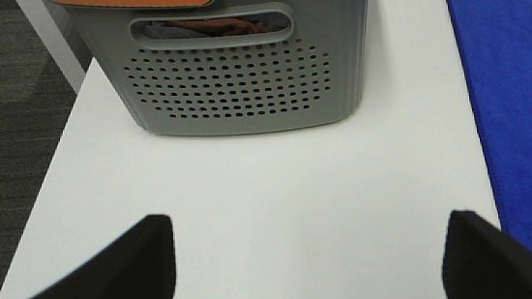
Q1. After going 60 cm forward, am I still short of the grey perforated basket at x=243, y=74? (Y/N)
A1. N

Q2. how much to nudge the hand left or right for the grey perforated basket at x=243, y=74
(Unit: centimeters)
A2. 4.9 cm left, roughly.

